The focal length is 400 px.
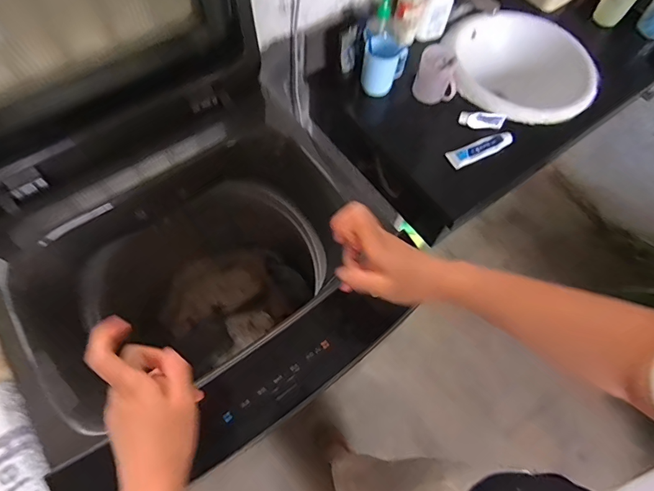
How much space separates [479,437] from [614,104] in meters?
1.219

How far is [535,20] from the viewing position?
1090 mm

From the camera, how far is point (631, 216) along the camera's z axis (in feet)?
5.198

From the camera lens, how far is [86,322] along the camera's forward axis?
2.144 feet

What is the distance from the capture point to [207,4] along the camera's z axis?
751 mm

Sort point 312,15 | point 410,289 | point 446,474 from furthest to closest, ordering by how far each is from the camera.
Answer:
point 312,15
point 446,474
point 410,289

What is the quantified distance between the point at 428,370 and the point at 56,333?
1157 millimetres

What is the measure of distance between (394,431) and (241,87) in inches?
46.60

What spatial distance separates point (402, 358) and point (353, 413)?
252 millimetres

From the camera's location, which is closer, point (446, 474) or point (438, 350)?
point (446, 474)

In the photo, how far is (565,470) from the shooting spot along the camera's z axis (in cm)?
127.1

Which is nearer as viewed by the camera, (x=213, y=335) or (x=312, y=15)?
(x=312, y=15)

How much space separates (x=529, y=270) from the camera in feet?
5.609

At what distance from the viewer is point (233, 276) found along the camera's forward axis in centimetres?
107.4

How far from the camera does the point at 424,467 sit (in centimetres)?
77.8

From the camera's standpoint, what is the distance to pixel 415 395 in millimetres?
1395

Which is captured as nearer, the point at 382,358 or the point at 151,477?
the point at 151,477

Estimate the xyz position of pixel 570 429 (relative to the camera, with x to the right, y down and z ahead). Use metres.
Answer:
(0.767, 0.580, 1.285)

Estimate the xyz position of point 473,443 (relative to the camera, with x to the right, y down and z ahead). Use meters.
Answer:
(0.487, 0.660, 1.349)

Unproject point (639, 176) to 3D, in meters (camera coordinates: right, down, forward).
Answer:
(1.142, -0.251, 1.496)

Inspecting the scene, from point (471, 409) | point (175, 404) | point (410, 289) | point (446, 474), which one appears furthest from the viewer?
point (471, 409)

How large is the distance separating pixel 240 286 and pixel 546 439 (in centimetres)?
109.4

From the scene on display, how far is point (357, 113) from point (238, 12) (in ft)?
1.791
